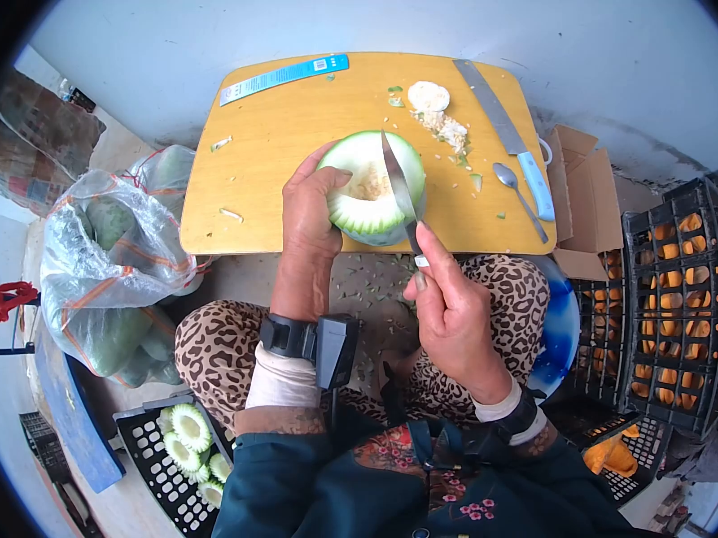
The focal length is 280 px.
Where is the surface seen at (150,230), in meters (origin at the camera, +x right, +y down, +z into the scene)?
(-0.414, -0.079, 0.426)

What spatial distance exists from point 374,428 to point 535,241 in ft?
1.163

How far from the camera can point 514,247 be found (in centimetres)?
34.8

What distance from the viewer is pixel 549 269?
499 mm

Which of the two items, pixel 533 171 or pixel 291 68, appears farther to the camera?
pixel 291 68

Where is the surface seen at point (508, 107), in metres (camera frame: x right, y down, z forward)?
(0.262, -0.295, 0.379)

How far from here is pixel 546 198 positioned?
0.335 m

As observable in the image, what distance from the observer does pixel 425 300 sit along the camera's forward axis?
227 millimetres

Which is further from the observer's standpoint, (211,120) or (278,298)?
(211,120)

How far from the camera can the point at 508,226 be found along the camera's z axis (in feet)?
1.152

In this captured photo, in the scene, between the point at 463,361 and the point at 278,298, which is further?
the point at 278,298

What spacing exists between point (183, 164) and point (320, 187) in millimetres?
487

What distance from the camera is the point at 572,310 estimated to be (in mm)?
492

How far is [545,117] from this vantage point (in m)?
0.516

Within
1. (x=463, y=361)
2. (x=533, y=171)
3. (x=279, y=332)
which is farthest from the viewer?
(x=533, y=171)

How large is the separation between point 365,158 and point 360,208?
66 mm

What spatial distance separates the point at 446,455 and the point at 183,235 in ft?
1.542

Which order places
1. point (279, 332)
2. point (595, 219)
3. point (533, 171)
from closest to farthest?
point (279, 332), point (533, 171), point (595, 219)

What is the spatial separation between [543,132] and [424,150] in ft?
1.627

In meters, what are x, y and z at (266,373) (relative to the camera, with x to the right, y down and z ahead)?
(-0.089, 0.098, 0.239)

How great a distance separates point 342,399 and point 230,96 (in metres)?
0.561

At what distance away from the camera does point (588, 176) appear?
0.479 m

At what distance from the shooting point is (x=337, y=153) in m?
0.270
